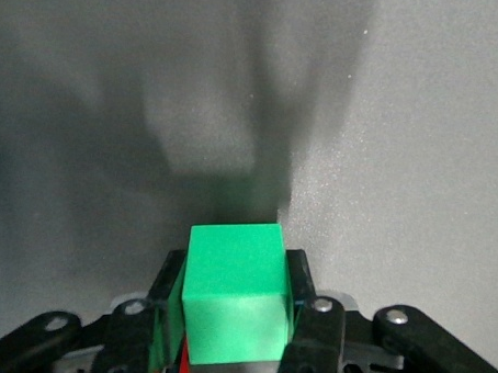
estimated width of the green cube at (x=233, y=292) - 3.4 centimeters.
